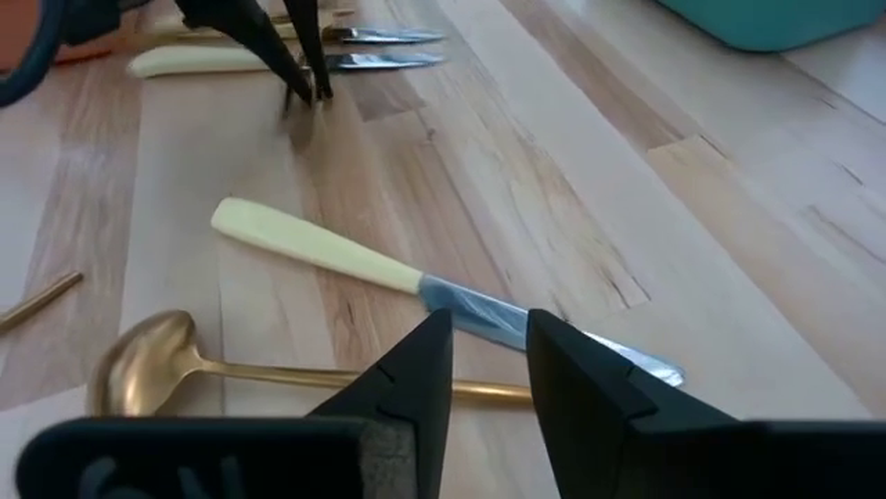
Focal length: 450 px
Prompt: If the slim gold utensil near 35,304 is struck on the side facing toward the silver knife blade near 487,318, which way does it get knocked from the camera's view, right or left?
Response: Left.

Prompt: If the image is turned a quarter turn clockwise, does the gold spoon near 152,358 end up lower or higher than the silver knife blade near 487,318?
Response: Higher.

